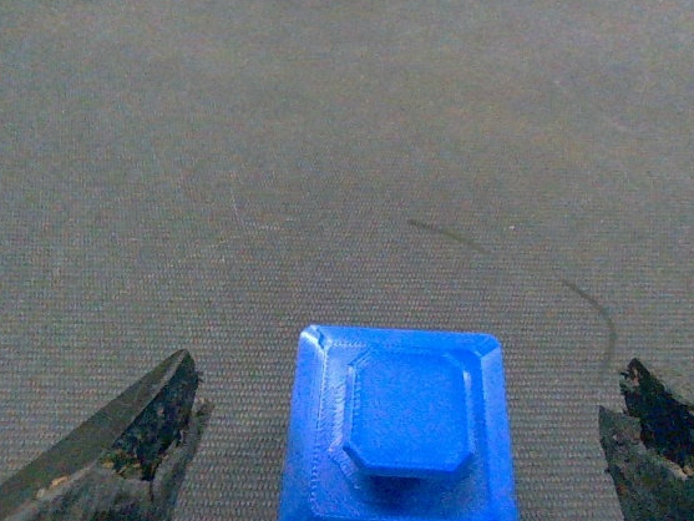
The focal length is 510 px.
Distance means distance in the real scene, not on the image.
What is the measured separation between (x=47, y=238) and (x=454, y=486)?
0.200 metres

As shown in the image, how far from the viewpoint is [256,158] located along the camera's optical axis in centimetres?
24.7

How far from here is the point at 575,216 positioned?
22.8cm

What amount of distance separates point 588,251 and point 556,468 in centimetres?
9.7

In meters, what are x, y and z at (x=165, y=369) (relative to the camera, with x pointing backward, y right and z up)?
(-0.093, -0.033, -0.020)

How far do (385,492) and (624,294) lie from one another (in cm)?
16.0

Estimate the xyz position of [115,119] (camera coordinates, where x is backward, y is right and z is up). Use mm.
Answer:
(-264, -118, 73)

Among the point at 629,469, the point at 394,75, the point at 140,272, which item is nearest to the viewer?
the point at 629,469

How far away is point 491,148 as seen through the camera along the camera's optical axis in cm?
25.4

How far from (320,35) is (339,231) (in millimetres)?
157

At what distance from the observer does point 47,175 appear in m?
0.240

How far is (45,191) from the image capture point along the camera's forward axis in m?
0.234

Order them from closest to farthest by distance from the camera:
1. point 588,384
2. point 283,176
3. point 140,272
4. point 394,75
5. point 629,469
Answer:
point 629,469, point 588,384, point 140,272, point 283,176, point 394,75

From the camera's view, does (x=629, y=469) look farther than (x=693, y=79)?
No

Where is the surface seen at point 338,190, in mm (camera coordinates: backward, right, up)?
(-235, -4, 33)

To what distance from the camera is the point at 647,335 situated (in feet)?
0.632

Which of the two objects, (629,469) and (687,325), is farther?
(687,325)

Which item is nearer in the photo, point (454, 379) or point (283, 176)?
point (454, 379)

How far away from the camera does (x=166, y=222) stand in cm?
22.4

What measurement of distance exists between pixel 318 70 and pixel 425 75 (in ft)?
0.203

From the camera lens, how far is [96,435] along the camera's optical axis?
74 millimetres

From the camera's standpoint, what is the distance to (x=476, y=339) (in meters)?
0.107

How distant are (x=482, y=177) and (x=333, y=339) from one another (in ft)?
0.544
